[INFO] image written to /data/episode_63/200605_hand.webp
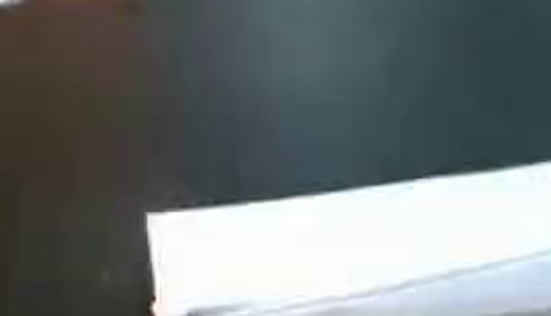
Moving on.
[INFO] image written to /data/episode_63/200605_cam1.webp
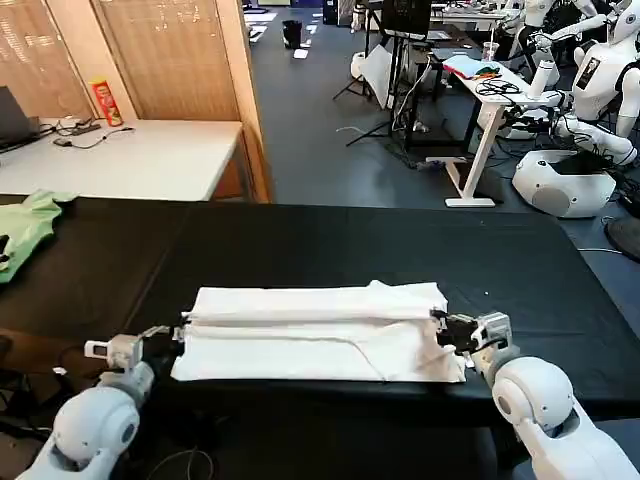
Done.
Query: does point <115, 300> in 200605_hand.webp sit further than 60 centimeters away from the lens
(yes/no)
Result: no
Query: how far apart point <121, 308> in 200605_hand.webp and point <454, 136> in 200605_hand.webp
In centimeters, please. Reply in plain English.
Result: As the crow flies, point <121, 308> in 200605_hand.webp to point <454, 136> in 200605_hand.webp is 21.8 centimeters.
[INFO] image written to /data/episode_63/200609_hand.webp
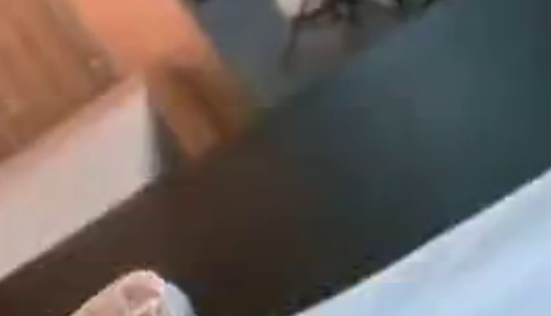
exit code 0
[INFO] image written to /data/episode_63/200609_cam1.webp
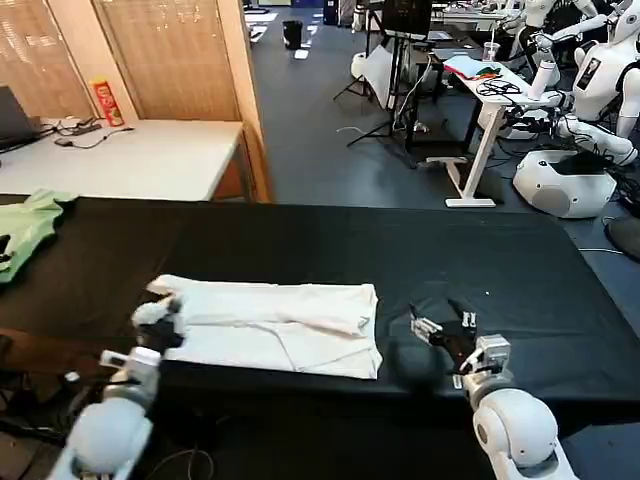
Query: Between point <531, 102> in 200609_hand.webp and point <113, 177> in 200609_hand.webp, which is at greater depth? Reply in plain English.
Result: Between point <531, 102> in 200609_hand.webp and point <113, 177> in 200609_hand.webp, the greater distance from the camera belongs to point <113, 177> in 200609_hand.webp.
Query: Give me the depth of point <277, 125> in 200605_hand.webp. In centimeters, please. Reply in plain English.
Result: Along the camera's viewing axis, point <277, 125> in 200605_hand.webp is 43.0 centimeters out.
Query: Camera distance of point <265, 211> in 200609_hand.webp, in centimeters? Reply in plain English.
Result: The distance between the lens and point <265, 211> in 200609_hand.webp is 50.4 centimeters.
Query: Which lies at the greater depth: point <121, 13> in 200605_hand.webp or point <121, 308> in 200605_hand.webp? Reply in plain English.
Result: Between point <121, 308> in 200605_hand.webp and point <121, 13> in 200605_hand.webp, the one that lies farther from the camera is point <121, 13> in 200605_hand.webp.
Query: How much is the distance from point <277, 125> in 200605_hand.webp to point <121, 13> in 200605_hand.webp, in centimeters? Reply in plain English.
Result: Going straight from point <277, 125> in 200605_hand.webp to point <121, 13> in 200605_hand.webp covers 22.6 centimeters.
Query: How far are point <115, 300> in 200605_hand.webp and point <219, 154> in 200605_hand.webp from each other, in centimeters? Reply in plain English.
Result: As the crow flies, point <115, 300> in 200605_hand.webp to point <219, 154> in 200605_hand.webp is 12.5 centimeters.
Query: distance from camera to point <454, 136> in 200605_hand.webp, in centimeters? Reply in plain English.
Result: From the lens, point <454, 136> in 200605_hand.webp is about 41.7 centimeters away.
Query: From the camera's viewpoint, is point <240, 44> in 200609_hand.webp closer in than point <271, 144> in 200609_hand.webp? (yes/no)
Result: no
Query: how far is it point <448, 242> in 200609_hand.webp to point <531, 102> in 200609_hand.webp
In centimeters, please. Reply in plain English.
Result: The direct distance between point <448, 242> in 200609_hand.webp and point <531, 102> in 200609_hand.webp works out to 12.3 centimeters.
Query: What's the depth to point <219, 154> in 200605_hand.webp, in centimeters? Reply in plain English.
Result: Point <219, 154> in 200605_hand.webp is at a depth of 40.5 centimeters.
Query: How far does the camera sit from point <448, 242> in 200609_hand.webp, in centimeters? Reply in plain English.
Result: Point <448, 242> in 200609_hand.webp appears at a camera distance of 37.4 centimeters.
